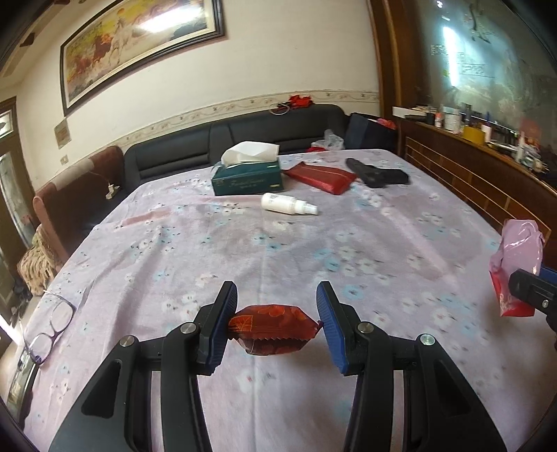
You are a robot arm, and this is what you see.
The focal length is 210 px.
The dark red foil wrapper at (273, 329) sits 10 cm from the camera.
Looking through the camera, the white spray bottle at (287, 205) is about 35 cm away.
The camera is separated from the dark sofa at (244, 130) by 134 cm.
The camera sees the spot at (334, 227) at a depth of 31 cm.
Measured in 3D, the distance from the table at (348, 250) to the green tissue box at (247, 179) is 25 cm.
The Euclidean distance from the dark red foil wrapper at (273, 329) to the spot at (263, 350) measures 2 cm.
